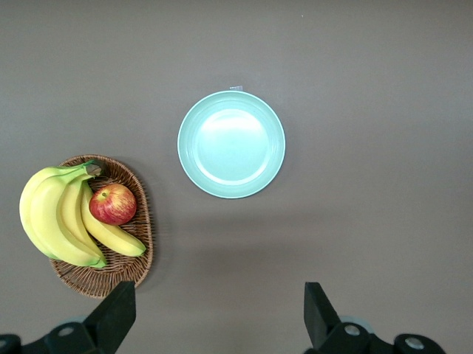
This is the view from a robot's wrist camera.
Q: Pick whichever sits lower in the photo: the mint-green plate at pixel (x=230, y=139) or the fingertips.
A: The fingertips
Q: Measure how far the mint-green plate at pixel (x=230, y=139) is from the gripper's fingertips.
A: Around 40.4 cm
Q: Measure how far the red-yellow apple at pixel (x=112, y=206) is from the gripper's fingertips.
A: Around 39.3 cm
